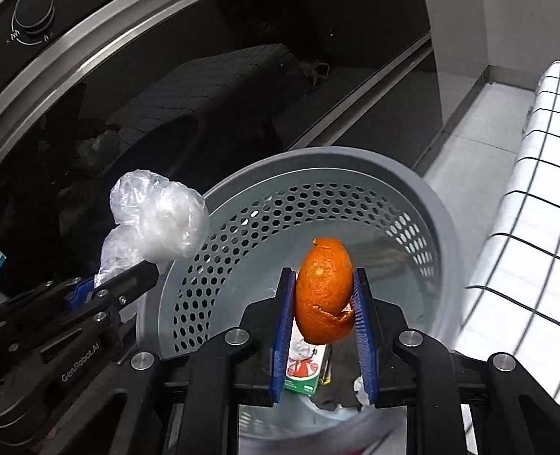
Seen from the camera, the bag at column 155, row 223 lies at a depth of 18 cm.
In this photo, of pixel column 439, row 101 and the orange peel at column 324, row 291, the more distant one is pixel column 439, row 101.
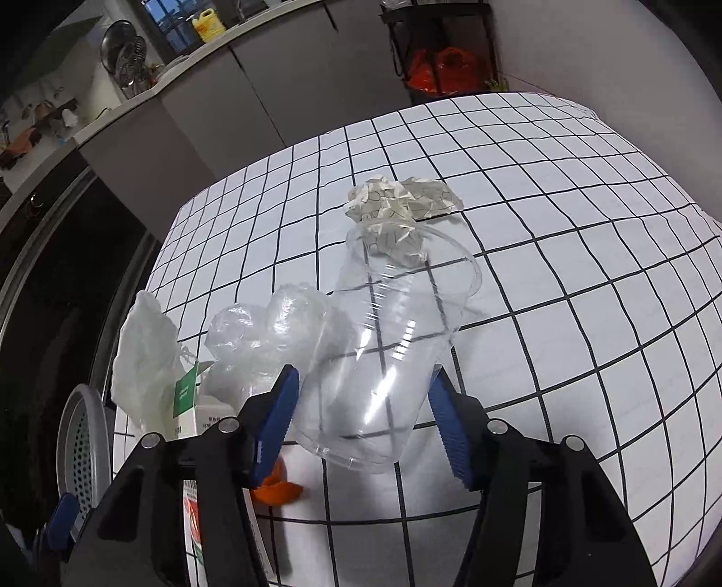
Seen from the camera, pixel column 167, row 147 lies at a depth of 70 cm.
In this photo, of pixel column 447, row 526 and pixel column 155, row 183, the more distant one is pixel column 155, row 183.
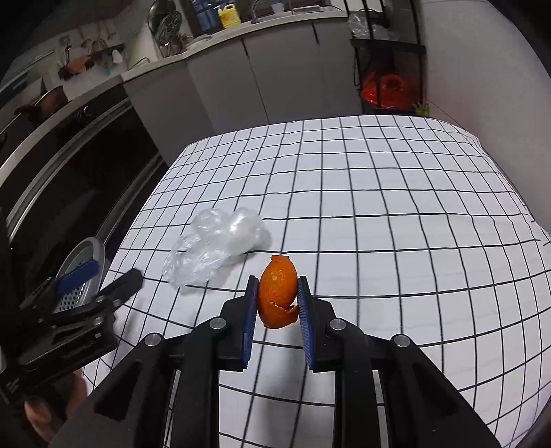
Seen from the camera, the checked tablecloth at column 396, row 207 lies at a depth of 22 cm.
In this photo, of pixel column 324, row 98 and pixel column 319, row 124, the more distant one is pixel column 324, row 98.
